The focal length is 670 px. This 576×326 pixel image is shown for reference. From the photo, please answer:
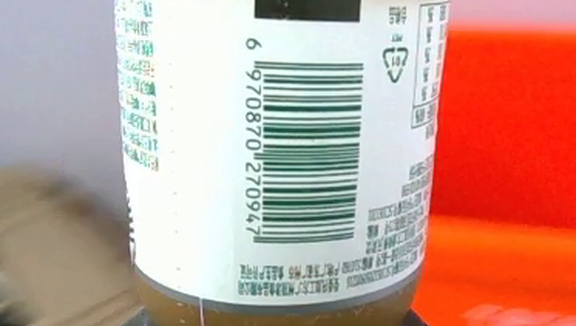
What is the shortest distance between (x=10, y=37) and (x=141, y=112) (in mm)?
690

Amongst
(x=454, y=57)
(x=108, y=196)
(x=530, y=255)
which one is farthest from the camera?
(x=108, y=196)

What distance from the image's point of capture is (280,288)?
0.093 m

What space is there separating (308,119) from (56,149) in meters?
0.742

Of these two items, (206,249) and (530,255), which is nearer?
(206,249)

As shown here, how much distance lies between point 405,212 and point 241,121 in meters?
0.029

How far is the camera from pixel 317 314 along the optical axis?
0.311 feet

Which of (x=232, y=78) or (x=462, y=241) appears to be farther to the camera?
(x=462, y=241)

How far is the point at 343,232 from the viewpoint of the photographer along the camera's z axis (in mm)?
93

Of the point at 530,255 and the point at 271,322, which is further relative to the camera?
the point at 530,255

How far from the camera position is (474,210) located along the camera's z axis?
634 mm

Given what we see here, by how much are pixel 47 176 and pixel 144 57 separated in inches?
27.44

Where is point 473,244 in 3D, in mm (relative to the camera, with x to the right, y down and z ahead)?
(91, 40, 324)

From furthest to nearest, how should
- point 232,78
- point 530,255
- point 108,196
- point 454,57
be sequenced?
1. point 108,196
2. point 454,57
3. point 530,255
4. point 232,78

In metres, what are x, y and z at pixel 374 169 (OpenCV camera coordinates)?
(0.012, 0.001, 0.092)

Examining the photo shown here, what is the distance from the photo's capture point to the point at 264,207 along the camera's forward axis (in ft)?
0.297

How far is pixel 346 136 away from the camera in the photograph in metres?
0.089

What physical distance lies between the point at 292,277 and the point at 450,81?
1.694 feet

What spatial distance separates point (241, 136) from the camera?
8.8 centimetres

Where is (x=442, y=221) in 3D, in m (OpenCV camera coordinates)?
(0.078, 0.030, 0.333)

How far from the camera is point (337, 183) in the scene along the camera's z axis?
0.091 metres

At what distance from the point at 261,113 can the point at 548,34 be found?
1.688 ft

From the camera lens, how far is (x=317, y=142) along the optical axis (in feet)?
0.290
